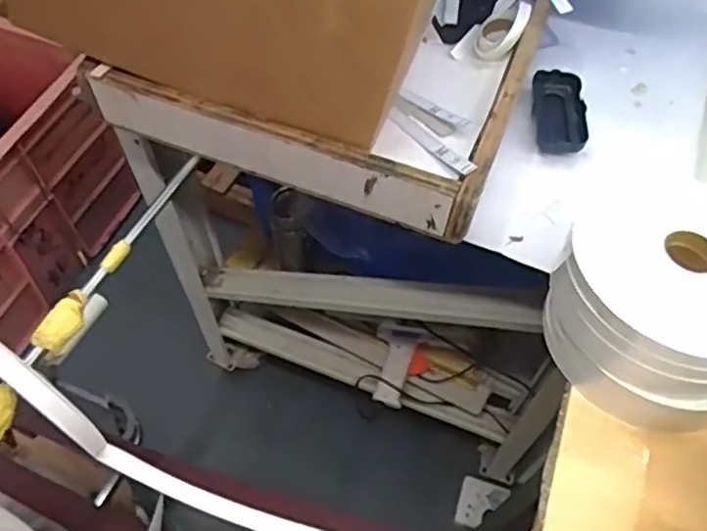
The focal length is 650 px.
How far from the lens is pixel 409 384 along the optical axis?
106.8cm

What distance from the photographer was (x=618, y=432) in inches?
19.55

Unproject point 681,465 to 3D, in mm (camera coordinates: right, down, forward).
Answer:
(246, 151, 485)

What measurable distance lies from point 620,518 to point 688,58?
56.2 cm

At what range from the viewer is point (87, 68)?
2.018 ft

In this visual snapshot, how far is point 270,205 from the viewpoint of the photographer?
102.2cm

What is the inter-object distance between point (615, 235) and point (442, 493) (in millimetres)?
801

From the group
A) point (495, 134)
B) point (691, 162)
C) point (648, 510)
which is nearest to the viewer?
point (648, 510)

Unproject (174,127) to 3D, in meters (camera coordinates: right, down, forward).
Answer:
(-0.174, -0.134, 0.629)

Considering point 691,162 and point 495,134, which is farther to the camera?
point 691,162

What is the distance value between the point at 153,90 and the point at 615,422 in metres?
0.495

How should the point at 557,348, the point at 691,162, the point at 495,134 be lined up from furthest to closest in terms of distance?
the point at 691,162 > the point at 495,134 > the point at 557,348

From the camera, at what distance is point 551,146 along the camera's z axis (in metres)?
0.646

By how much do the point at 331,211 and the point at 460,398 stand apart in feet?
1.309

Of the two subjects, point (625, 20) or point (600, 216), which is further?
point (625, 20)

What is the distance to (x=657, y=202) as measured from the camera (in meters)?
0.641

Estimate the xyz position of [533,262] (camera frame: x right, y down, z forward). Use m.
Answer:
(0.167, -0.003, 0.599)

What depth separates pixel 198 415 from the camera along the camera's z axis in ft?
4.553

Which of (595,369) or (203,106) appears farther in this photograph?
(203,106)

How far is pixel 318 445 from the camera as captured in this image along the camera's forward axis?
1.317 m

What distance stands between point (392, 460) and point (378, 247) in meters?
0.562

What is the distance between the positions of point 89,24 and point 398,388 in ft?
2.392

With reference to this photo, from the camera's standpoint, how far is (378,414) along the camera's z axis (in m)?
1.295
